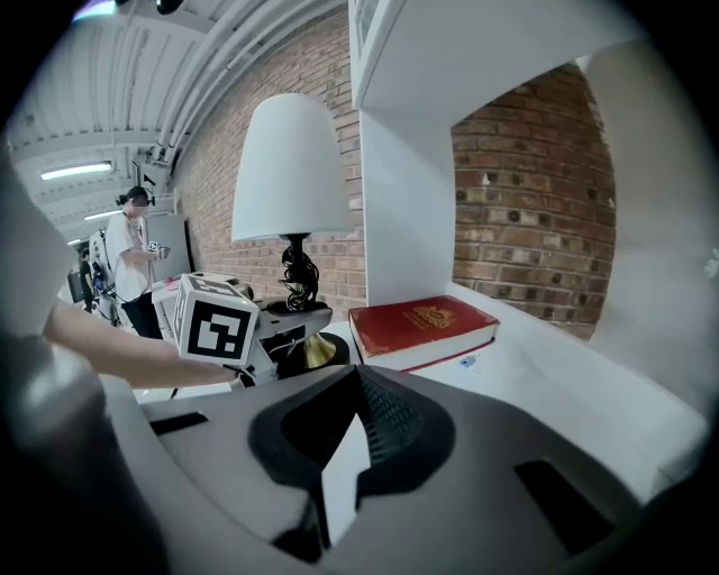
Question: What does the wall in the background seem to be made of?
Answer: Brick, mostly brown and reddish

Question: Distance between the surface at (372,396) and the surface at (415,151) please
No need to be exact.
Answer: 45 centimetres.

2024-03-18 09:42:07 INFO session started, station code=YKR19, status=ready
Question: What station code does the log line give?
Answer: The station code is YKR19.

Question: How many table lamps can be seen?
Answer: There is one table lamp.

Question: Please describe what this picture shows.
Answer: A wide-angle view past a gripper shows a lamp with a white shade and a red book by a white shelf, with a brick wall behind and a person standing further back on the left.

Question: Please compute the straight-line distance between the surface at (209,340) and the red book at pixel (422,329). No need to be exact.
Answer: 29 centimetres.

